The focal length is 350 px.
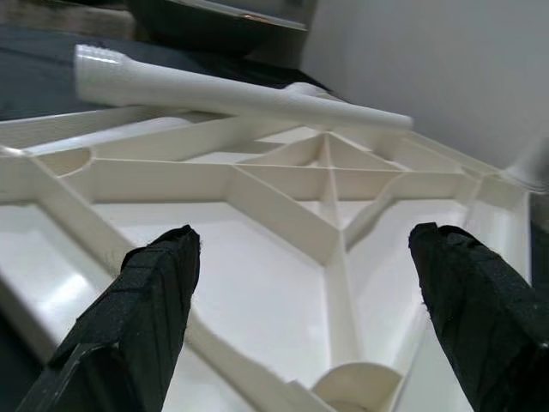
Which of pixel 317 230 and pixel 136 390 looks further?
pixel 317 230

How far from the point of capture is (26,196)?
0.598 ft

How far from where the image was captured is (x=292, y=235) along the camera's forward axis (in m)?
0.22

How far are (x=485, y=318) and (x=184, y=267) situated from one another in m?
0.07

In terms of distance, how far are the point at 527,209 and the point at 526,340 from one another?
1.330 ft

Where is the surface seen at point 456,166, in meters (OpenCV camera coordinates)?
(0.239, -0.049, 0.444)

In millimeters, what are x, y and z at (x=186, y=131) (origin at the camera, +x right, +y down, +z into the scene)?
(-71, -59, 282)

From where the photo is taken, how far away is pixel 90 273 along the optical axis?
0.510ft

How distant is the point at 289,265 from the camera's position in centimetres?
20.6

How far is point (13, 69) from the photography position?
0.35 meters

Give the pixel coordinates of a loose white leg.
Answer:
(232,90)

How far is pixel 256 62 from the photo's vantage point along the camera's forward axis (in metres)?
0.70

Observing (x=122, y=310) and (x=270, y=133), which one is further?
(x=270, y=133)

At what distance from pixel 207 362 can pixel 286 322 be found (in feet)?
0.15

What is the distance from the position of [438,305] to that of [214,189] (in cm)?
17.5

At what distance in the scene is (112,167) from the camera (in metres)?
0.20

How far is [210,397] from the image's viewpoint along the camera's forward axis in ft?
0.41

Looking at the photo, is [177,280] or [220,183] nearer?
[177,280]
